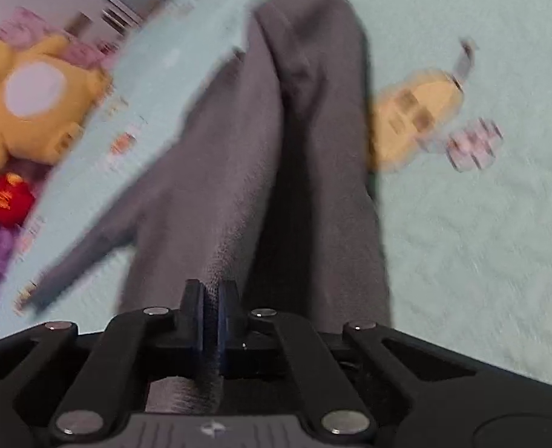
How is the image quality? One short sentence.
The image is soft and slightly blurry, with even lighting.
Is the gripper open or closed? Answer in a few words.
Closed, pinching fabric
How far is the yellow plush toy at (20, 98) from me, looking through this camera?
It's about 125.5 cm away.
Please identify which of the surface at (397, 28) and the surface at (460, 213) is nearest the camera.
The closer one is the surface at (460, 213).
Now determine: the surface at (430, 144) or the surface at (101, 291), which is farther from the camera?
The surface at (101, 291) is more distant.
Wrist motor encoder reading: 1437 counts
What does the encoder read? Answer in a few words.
1437 counts
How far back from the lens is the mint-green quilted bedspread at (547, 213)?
Roughly 19.1 cm from the viewpoint.
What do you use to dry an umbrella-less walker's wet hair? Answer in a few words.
A towel or hair dryer
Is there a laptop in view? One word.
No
